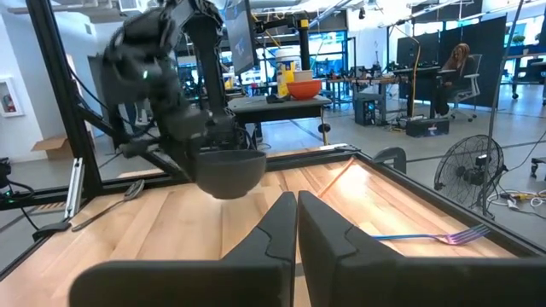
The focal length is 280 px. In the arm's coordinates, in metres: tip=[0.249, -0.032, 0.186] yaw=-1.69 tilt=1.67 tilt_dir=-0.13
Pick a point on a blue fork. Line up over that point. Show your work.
Blue fork: pixel (431, 236)
Where the gripper would land: below the image
Gap right in the image ≈ 0.217 m
Gap up in the image ≈ 0.269 m
Image right, in the arm's axes = (cos(yaw), sin(yaw)) = (cos(-1.69), sin(-1.69)) = (-0.119, -0.993)
Image up, in the arm's axes = (-sin(yaw), cos(yaw)) = (0.993, -0.119)
Move = gap right × image right + gap up × image up = 0.217 × (-0.119, -0.993) + 0.269 × (0.993, -0.119) = (0.241, -0.247) m
New position = tip + move = (0.249, -0.032) + (0.241, -0.247) = (0.490, -0.279) m
Length of the move = √(0.241² + (-0.247)²) = 0.345 m
Lined up before moving (within 0.02 m)? 0.345 ≥ 0.02, so no
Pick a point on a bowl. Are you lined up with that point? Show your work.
Bowl: pixel (228, 170)
Where the gripper would land: below the image
Gap right in the image ≈ -0.091 m
Gap up in the image ≈ 0.350 m
Image right, in the arm's axes = (cos(yaw), sin(yaw)) = (cos(-1.69), sin(-1.69)) = (-0.119, -0.993)
Image up, in the arm's axes = (-sin(yaw), cos(yaw)) = (0.993, -0.119)
Move = gap right × image right + gap up × image up = -0.091 × (-0.119, -0.993) + 0.350 × (0.993, -0.119) = (0.358, 0.049) m
New position = tip + move = (0.249, -0.032) + (0.358, 0.049) = (0.607, 0.017) m
Length of the move = √(0.358² + 0.049²) = 0.361 m
Lined up (within 0.02 m)? 0.361 ≥ 0.02, so no
